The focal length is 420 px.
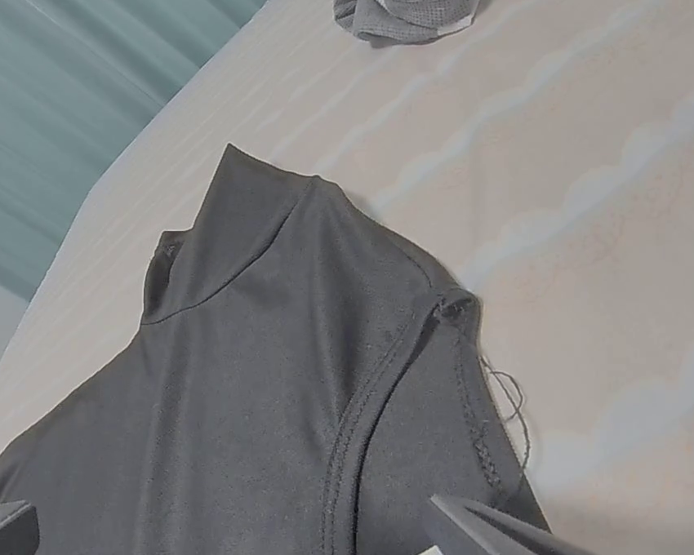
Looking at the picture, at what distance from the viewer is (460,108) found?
0.23 meters

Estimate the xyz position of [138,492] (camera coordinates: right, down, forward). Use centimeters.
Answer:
(-11.0, 12.1, 19.8)

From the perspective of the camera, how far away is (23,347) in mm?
690

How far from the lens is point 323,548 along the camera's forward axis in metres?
0.12

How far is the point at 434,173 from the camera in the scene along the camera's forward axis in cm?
21.7

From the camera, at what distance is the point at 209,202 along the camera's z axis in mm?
303

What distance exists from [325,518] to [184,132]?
29.04 inches

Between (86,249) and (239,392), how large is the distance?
29.17 inches

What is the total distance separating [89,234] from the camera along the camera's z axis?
2.737 feet

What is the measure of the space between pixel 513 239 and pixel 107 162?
1921 mm

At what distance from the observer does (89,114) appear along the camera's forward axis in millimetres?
1487

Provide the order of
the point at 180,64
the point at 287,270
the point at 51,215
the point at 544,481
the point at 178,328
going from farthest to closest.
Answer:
the point at 51,215
the point at 180,64
the point at 178,328
the point at 287,270
the point at 544,481

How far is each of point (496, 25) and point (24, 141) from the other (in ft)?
6.68

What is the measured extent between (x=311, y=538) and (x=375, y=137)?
0.744 ft

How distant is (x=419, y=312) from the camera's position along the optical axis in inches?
6.31

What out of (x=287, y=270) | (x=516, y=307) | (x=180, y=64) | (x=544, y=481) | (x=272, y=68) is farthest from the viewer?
(x=180, y=64)

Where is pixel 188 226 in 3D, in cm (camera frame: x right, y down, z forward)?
(-15.6, -5.3, 40.1)

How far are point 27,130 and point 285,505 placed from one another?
2.06 metres

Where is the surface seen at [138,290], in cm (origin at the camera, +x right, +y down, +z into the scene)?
(-21.2, 1.2, 39.7)

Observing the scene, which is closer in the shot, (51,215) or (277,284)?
(277,284)

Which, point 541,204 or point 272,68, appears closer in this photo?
point 541,204

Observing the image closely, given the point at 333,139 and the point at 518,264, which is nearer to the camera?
the point at 518,264

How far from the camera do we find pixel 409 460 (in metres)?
0.13
